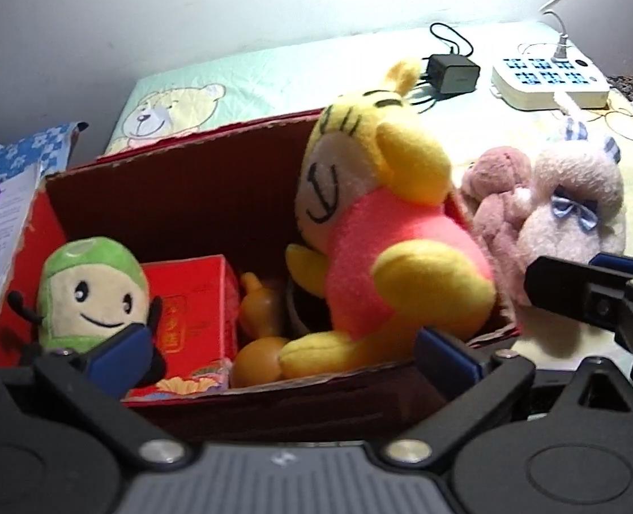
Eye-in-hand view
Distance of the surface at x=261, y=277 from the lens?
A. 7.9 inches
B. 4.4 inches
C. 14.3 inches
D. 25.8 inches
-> C
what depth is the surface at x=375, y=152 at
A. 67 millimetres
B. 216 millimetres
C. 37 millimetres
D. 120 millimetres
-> B
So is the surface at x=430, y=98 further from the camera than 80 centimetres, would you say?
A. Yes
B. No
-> B
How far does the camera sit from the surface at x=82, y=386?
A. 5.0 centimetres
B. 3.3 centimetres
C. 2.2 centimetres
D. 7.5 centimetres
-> D
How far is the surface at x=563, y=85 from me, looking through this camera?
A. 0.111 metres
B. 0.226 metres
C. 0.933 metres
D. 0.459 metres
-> D
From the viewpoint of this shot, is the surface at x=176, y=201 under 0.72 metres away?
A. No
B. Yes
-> B
